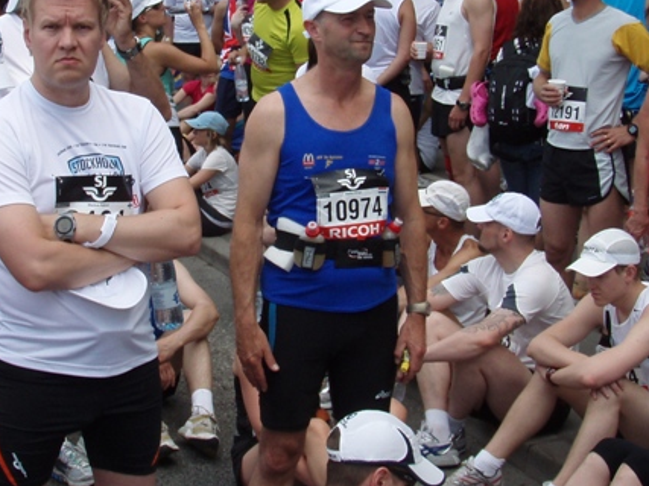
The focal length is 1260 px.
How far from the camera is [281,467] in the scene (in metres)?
4.19

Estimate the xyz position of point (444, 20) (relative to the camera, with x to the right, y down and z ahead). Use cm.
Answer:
(82, -153, 867)

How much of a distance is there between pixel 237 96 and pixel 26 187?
286 inches

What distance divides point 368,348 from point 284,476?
506 millimetres

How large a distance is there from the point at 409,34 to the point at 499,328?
160 inches

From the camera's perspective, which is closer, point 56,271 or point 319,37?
point 56,271

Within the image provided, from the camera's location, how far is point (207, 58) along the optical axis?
24.8ft

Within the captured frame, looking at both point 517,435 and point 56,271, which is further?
point 517,435

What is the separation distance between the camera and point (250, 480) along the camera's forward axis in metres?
4.42

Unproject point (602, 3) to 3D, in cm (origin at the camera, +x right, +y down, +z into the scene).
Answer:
(148, -128, 680)

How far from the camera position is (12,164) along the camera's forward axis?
3228 millimetres

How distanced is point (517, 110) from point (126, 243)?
4633 millimetres

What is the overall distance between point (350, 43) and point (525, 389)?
2.09 metres

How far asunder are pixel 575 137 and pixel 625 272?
5.79 feet

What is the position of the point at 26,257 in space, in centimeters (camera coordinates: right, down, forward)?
(-75, 4, 314)

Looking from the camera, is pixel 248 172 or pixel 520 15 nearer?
pixel 248 172

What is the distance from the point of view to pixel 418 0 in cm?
959

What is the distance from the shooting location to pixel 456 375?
5.81m

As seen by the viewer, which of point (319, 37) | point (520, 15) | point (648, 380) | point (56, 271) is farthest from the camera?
point (520, 15)

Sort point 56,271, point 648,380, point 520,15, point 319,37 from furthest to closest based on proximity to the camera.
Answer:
point 520,15 > point 648,380 > point 319,37 > point 56,271

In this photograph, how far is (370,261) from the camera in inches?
161

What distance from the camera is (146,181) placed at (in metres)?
3.45

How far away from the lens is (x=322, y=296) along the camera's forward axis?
4065 mm
